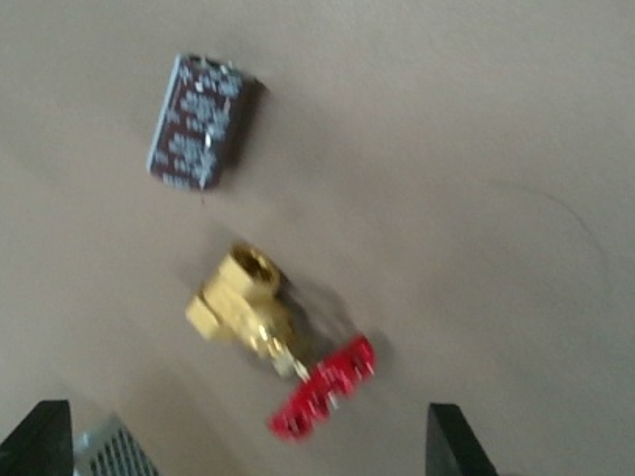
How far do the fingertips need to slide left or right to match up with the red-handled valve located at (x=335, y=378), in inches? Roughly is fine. 1 in right or so.
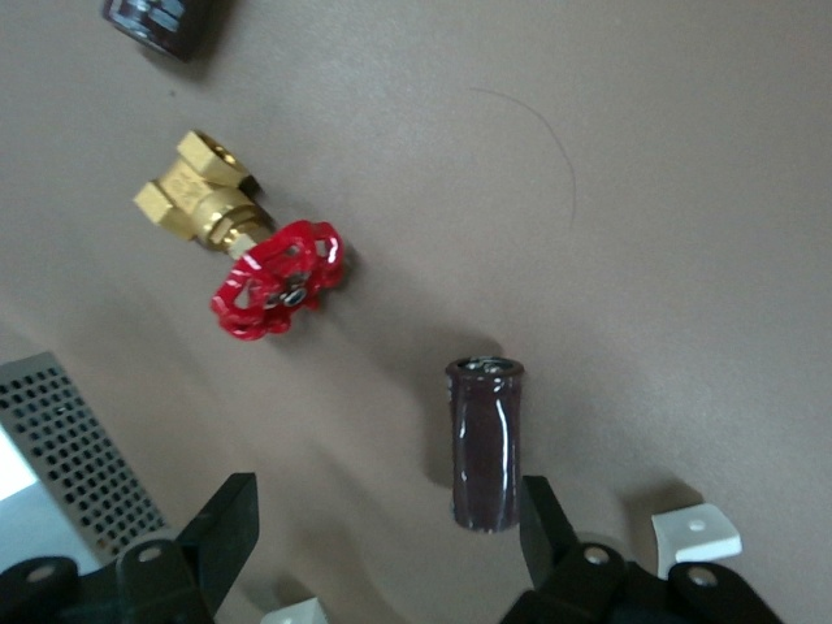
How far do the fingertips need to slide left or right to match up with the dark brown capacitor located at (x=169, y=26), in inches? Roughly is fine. 3 in left or so.
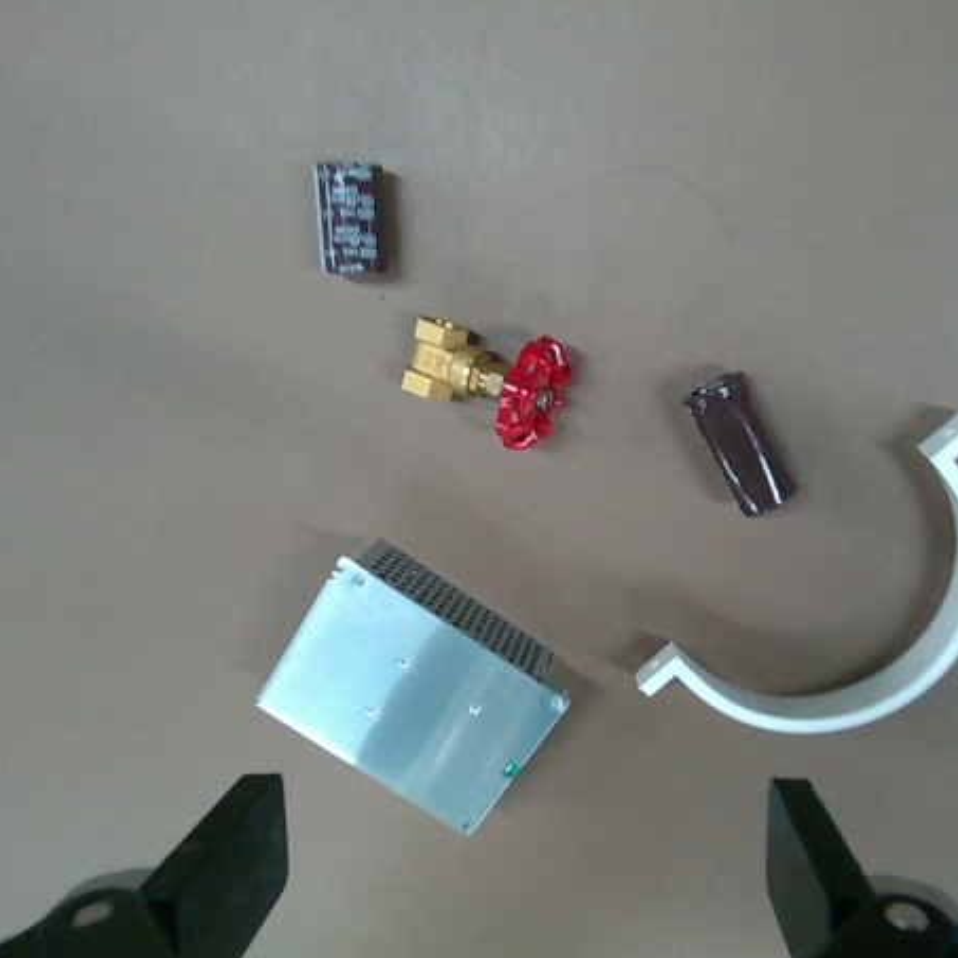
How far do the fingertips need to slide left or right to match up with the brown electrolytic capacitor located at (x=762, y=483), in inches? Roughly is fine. 4 in right or so.
